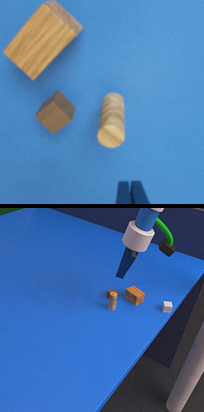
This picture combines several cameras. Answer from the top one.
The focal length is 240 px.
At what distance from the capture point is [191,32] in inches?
8.27

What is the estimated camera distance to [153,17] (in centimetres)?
20.7

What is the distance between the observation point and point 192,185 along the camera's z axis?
0.986ft

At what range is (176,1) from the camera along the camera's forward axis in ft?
0.65

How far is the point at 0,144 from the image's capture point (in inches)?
11.33

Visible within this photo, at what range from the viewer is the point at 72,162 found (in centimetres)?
29.2

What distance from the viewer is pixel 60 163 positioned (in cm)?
29.5
